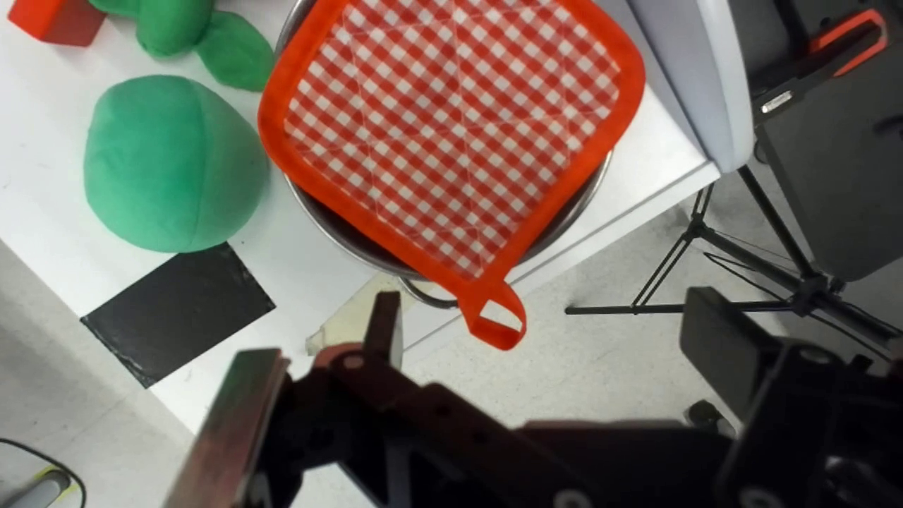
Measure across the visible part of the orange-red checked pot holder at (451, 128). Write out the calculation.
Actual span ≈ 11.2 cm
Opposite edges: (288, 44), (579, 192)
Span in the image = √((579 − 288)² + (192 − 44)²) = 326 px
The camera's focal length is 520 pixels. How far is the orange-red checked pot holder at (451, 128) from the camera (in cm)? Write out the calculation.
Depth = focal length × actual span ÷ span in the image = 520 × 11.2 ÷ 326 = 17.9 cm
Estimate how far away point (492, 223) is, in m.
0.19
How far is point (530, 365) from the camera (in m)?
1.31
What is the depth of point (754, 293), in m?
1.25
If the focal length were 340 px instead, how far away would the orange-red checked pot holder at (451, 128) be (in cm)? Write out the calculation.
Depth = focal length × actual span ÷ span in the image = 340 × 11.2 ÷ 326 = 11.7 cm
